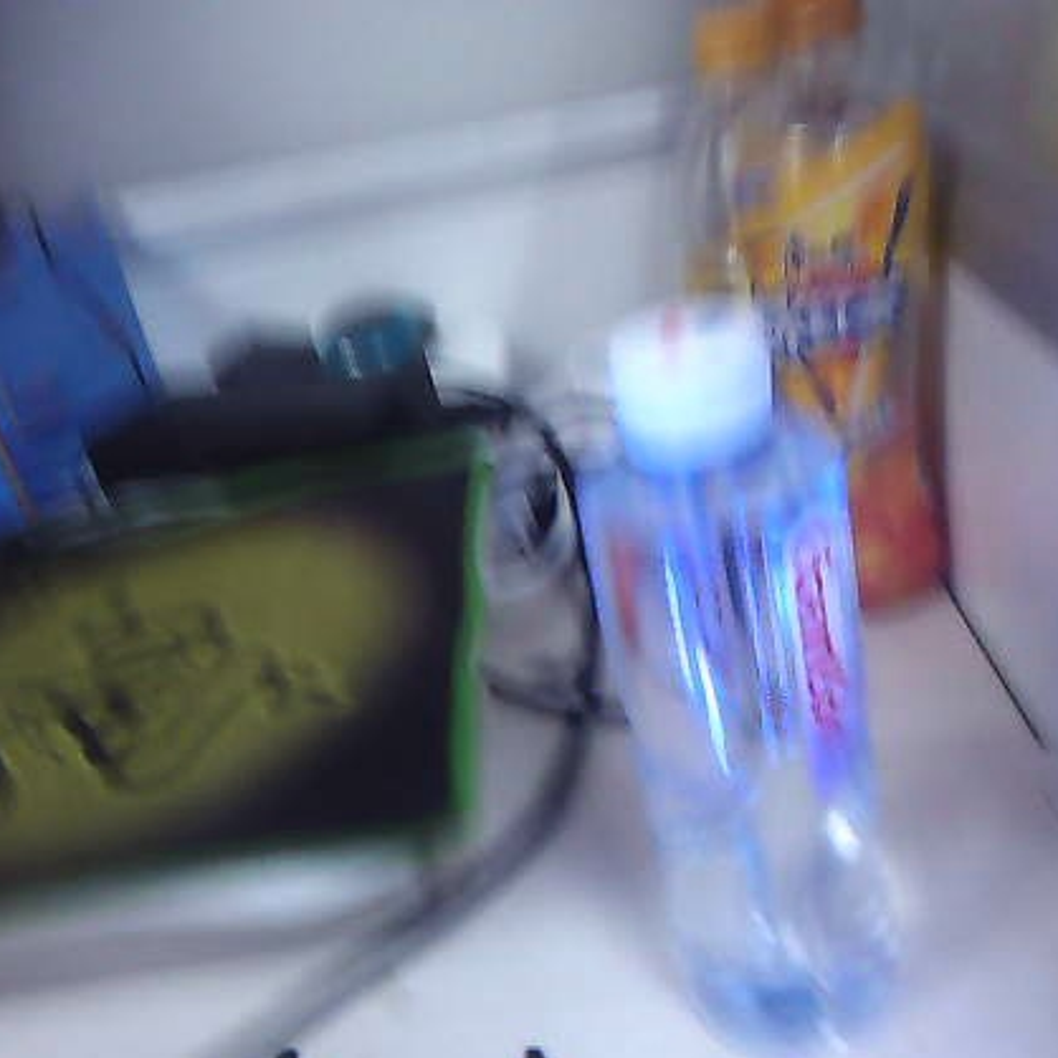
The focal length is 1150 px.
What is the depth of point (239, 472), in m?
0.527
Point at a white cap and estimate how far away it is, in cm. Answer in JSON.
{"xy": [692, 378], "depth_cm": 22.0}
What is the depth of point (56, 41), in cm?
64.7
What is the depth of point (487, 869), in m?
0.384
